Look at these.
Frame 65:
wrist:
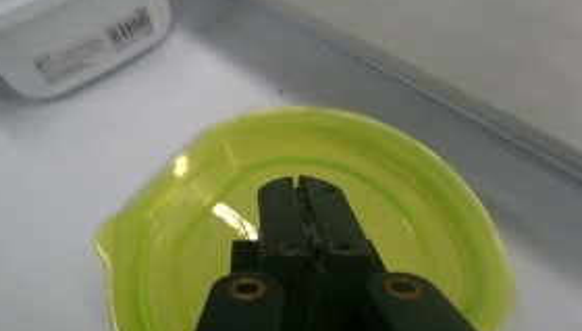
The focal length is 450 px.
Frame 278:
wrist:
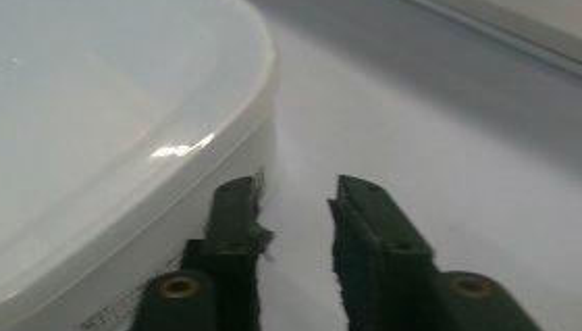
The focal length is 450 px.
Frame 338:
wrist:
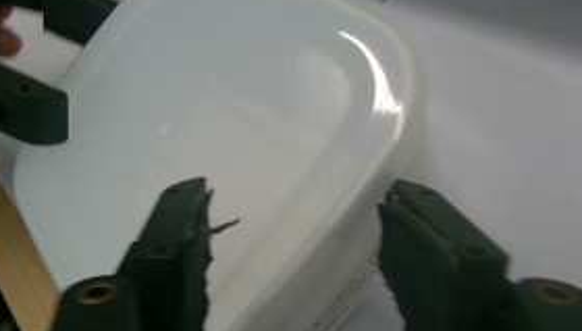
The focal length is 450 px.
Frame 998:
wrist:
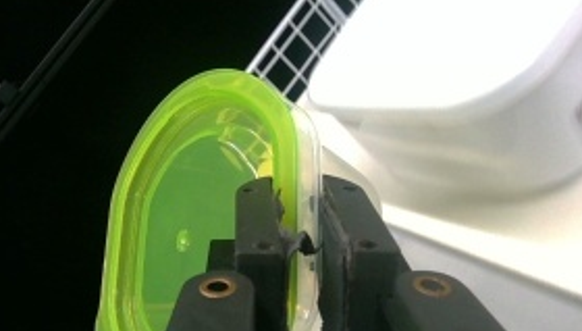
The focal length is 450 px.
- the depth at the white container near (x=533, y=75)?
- 6in from the camera.
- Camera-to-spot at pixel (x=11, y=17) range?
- Depth: 38in.
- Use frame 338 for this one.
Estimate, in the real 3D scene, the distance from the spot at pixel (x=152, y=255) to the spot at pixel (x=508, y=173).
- I get 5in.
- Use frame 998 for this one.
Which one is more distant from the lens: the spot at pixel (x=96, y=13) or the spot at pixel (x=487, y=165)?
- The spot at pixel (x=96, y=13) sits farther back.
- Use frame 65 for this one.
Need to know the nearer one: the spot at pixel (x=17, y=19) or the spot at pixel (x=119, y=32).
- The nearer one is the spot at pixel (x=17, y=19).
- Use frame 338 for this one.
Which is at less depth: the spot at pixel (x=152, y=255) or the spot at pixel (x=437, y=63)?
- Looks like the spot at pixel (x=152, y=255).
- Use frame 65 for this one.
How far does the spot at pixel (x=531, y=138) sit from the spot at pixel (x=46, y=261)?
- About 9in apart.
